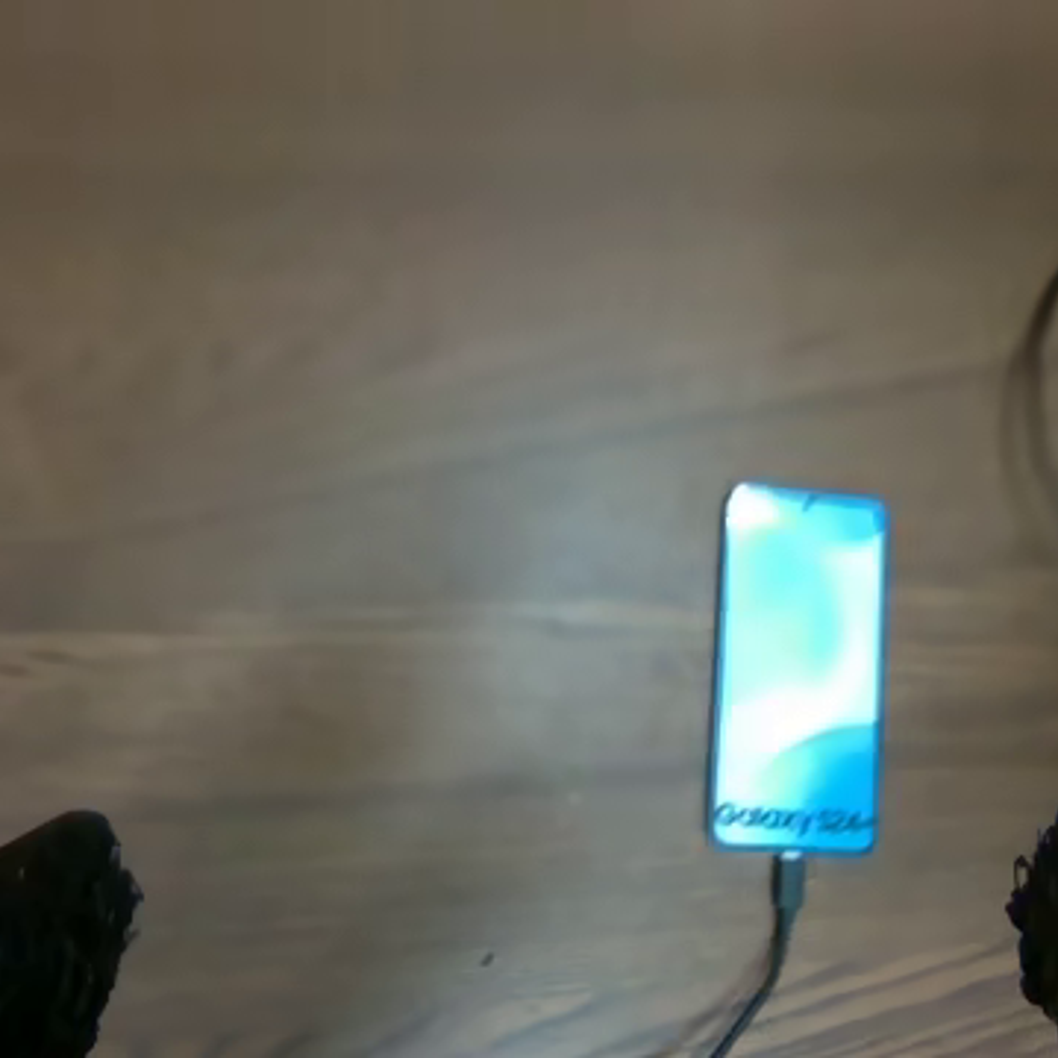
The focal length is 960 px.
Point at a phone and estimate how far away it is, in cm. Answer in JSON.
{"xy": [797, 739], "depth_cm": 42.1}
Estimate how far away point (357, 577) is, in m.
0.41
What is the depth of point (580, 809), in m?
0.41
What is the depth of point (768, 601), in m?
0.43
